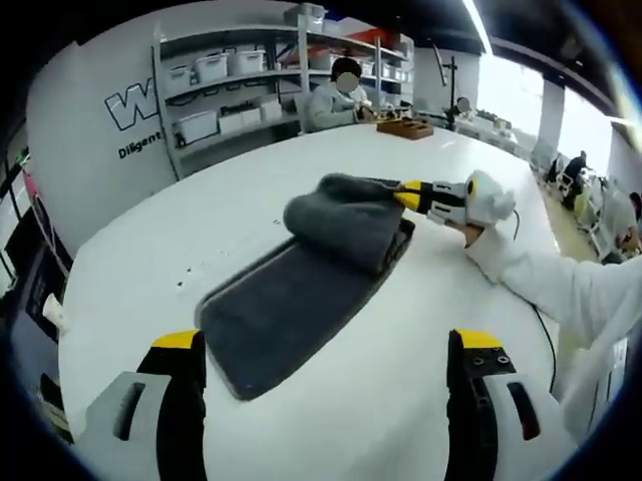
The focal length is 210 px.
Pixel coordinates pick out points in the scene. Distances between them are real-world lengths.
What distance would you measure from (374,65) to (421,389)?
12.570 ft

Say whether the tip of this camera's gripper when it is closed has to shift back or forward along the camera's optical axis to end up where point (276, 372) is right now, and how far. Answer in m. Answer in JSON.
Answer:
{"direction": "forward", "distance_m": 0.085}

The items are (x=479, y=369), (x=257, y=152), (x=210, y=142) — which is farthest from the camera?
(x=210, y=142)

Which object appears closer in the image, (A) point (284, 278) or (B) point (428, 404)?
(B) point (428, 404)

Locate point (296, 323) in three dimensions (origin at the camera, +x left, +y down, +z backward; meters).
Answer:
(0.037, 0.107, -0.258)

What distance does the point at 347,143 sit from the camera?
35.15 inches

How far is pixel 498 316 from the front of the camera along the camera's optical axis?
0.23 m

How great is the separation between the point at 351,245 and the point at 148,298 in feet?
1.27

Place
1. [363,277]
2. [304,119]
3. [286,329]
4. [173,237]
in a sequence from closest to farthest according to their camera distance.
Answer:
[286,329]
[363,277]
[173,237]
[304,119]

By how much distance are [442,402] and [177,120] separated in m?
2.51

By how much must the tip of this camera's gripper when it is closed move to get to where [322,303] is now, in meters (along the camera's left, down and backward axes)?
(0.001, 0.035, -0.157)

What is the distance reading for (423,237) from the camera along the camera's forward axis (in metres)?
0.38

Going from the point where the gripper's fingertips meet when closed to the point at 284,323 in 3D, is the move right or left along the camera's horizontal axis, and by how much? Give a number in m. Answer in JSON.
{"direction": "left", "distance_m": 0.050}

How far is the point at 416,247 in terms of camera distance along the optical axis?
0.36 m

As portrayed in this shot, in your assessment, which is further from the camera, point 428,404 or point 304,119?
point 304,119

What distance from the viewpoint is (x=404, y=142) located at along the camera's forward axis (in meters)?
0.93

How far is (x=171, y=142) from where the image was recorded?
4.273 feet

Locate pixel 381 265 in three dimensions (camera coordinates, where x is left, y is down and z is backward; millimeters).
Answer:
(-88, 38, -321)

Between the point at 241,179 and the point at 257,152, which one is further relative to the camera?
the point at 257,152

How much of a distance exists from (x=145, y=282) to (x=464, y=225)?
619 millimetres

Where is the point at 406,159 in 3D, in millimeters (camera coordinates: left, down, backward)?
(-310, -306, -725)

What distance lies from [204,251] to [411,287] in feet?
1.27

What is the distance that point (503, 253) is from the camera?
269mm

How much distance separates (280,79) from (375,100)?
62.67 inches

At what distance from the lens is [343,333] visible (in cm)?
25.1

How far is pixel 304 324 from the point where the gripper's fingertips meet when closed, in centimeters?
14.7

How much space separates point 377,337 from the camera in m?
0.24
